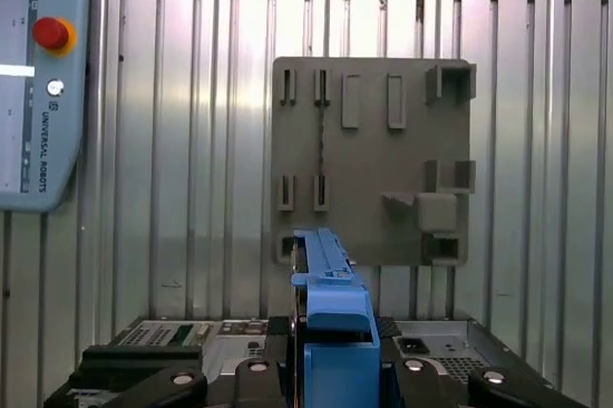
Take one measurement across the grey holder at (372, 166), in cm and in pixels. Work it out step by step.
True size ≈ 21.7 cm
Edge pixels: (372, 58), (372, 264)
Size in the image = 264 − 58 = 206 px
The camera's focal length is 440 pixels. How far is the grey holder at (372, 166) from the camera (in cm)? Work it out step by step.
Distance from the camera = focal length × true size / size in the image = 440 × 21.7 / 206 = 46.3 cm
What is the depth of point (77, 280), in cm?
47.6
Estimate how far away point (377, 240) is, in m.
0.466
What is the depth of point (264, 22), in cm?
47.4
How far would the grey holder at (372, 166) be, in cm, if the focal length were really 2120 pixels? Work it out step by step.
Distance from the camera = focal length × true size / size in the image = 2120 × 21.7 / 206 = 223.3 cm
